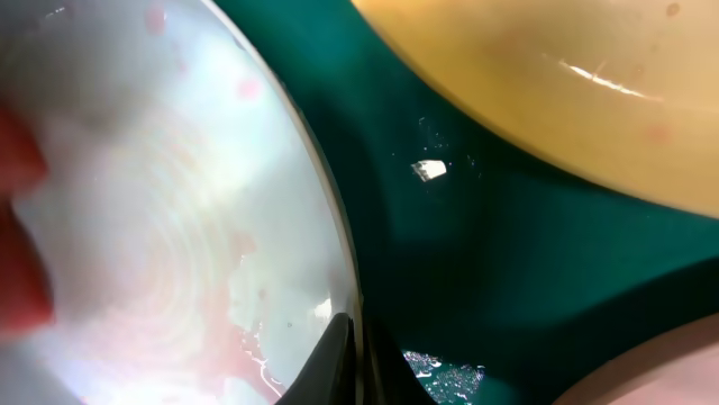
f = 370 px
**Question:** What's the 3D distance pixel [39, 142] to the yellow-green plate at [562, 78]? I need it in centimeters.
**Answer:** approx. 16.4 cm

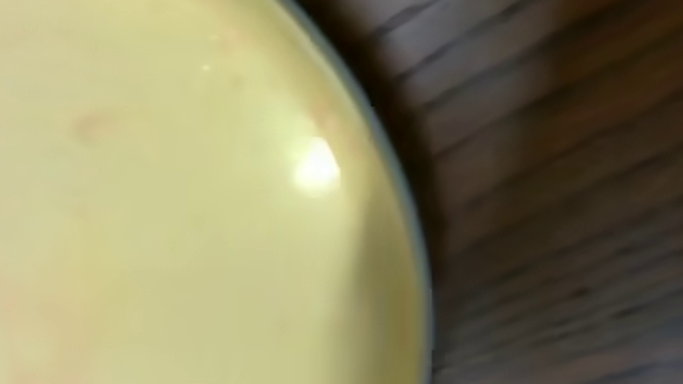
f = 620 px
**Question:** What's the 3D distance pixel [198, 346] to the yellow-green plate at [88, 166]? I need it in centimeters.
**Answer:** approx. 5.2 cm

